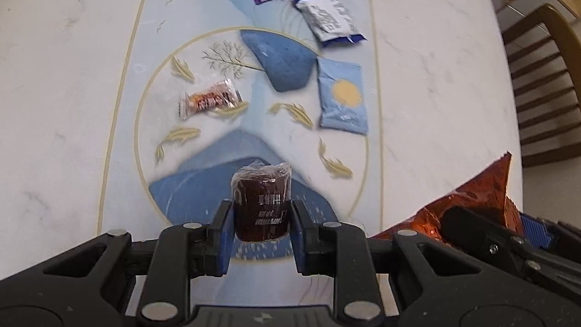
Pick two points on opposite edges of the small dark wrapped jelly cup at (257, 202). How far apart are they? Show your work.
Physical size ≈ 2.4 cm
Edges: (232, 202), (289, 202)
Size in pixels = 289 - 232 = 57 px
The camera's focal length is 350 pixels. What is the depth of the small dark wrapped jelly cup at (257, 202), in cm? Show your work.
Depth = focal length · physical size / size in pixels = 350 · 2.4 / 57 = 14.7 cm
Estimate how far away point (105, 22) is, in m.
0.334
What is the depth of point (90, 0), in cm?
33.5
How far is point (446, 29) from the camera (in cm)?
48.2
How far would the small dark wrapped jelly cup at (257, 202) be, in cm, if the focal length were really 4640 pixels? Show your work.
Depth = focal length · physical size / size in pixels = 4640 · 2.4 / 57 = 195.4 cm
